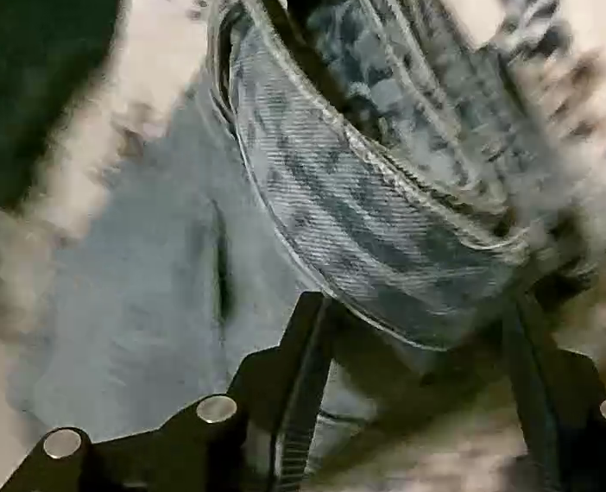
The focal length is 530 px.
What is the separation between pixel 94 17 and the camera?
738 mm

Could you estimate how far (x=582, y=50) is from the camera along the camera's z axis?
7.87 inches

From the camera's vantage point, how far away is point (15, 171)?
3.093 ft

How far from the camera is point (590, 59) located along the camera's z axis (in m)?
0.197

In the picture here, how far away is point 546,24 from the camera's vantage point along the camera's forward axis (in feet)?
0.701

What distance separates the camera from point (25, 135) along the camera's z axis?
2.849ft

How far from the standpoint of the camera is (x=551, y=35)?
21.2cm

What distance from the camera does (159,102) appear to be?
20.41 inches

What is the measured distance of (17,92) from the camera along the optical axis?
0.803 m
